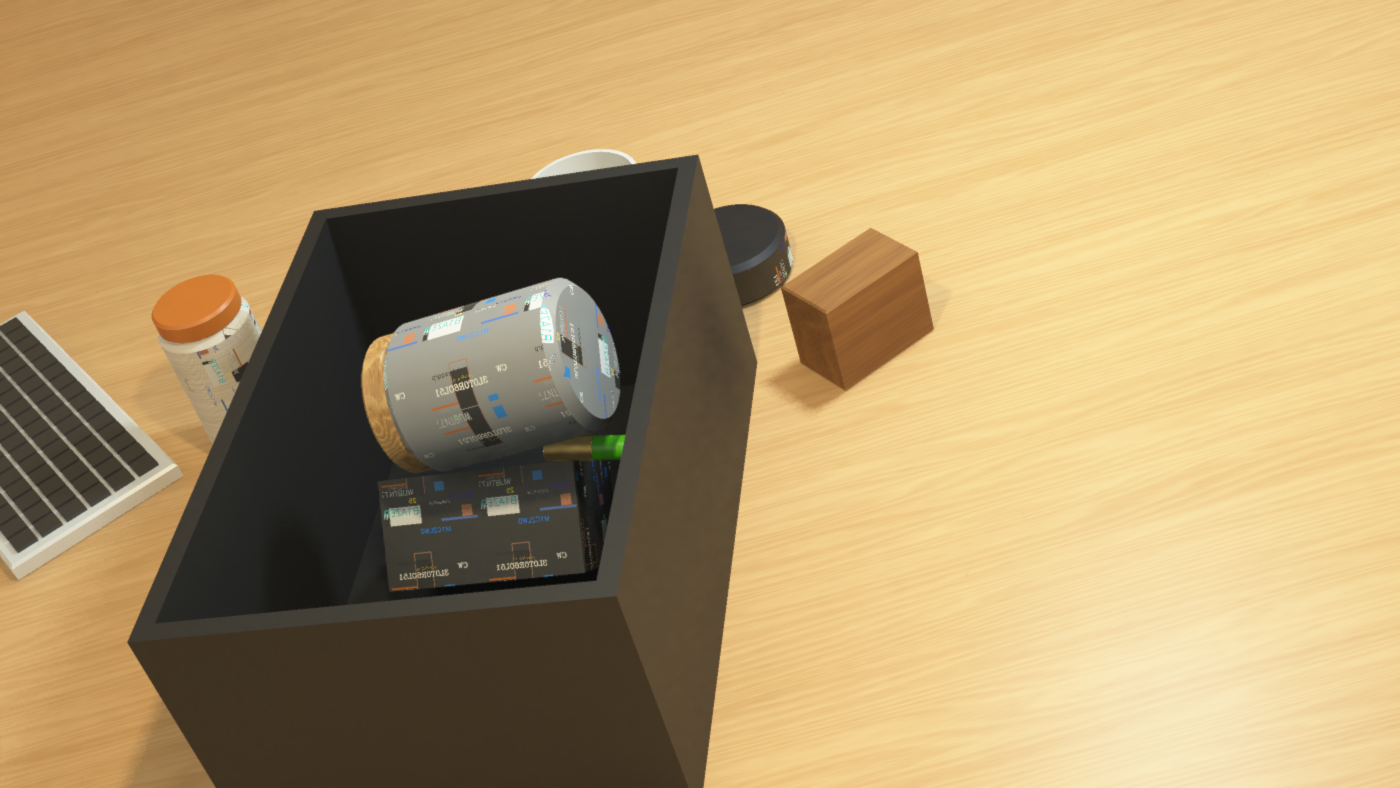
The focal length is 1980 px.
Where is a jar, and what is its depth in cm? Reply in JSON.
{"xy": [492, 378], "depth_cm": 107.7}
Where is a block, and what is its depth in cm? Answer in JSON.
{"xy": [858, 308], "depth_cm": 126.6}
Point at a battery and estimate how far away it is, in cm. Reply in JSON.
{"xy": [586, 448], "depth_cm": 113.0}
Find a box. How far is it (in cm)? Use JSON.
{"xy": [495, 523], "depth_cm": 115.3}
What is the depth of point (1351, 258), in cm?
127.2
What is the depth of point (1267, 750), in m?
0.996
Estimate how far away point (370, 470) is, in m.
1.304
